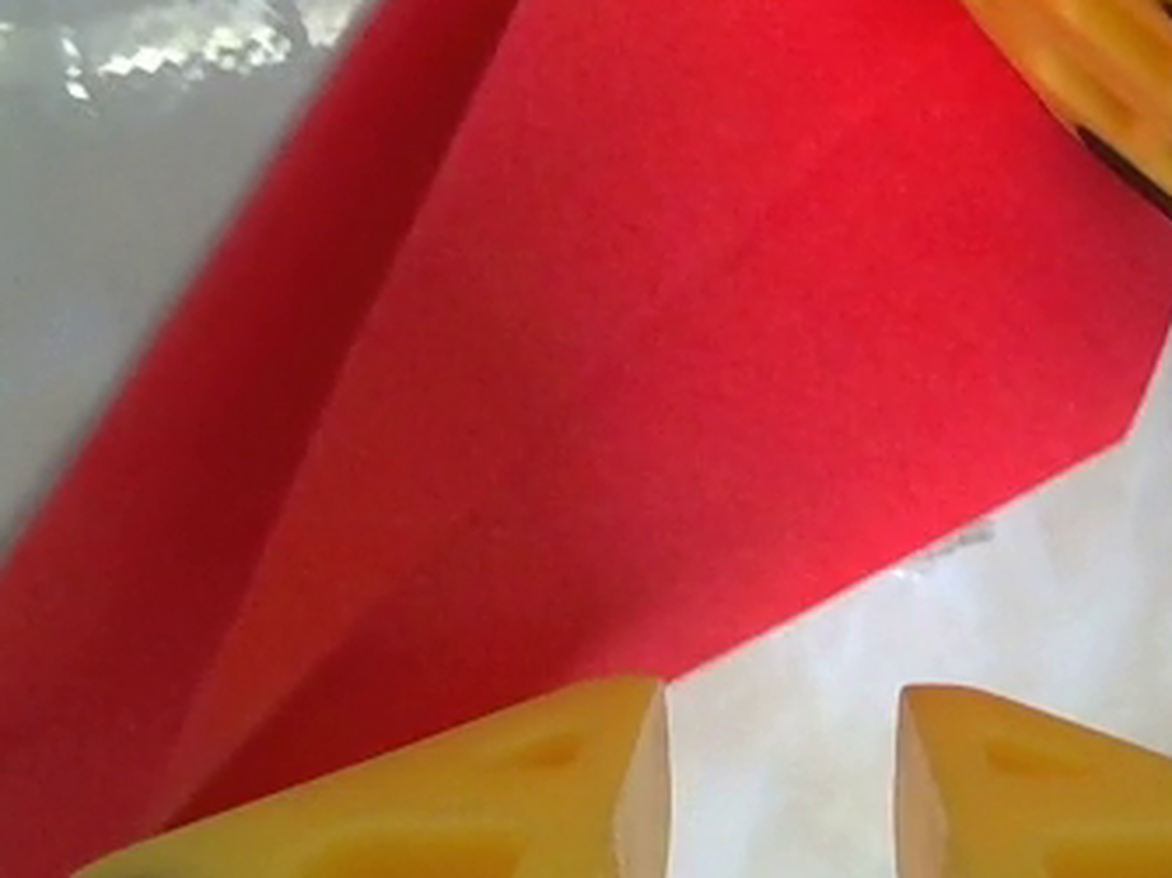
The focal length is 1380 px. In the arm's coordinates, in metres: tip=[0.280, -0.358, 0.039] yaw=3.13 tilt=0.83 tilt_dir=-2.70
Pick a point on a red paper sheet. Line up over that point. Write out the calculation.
Red paper sheet: pixel (592, 348)
Where the gripper would land: (586, 647)
Error right in the image ≈ 0.001 m
Error up in the image ≈ 0.025 m
Image right, in the arm's axes = (cos(yaw), sin(yaw)) = (cos(3.13), sin(3.13)) = (-1.000, 0.012)
Image up, in the arm's axes = (-sin(yaw), cos(yaw)) = (-0.012, -1.000)
Move = error right × image right + error up × image up = 0.001 × (-1.000, 0.012) + 0.025 × (-0.012, -1.000) = (-0.001, -0.025) m
Goal = tip + move = (0.280, -0.358) + (-0.001, -0.025) = (0.279, -0.383) m
Distance to move = √((-0.001)² + (-0.025)²) = 0.025 m
Lined up before moving (within 0.02 m)? 0.025 ≥ 0.02, so no
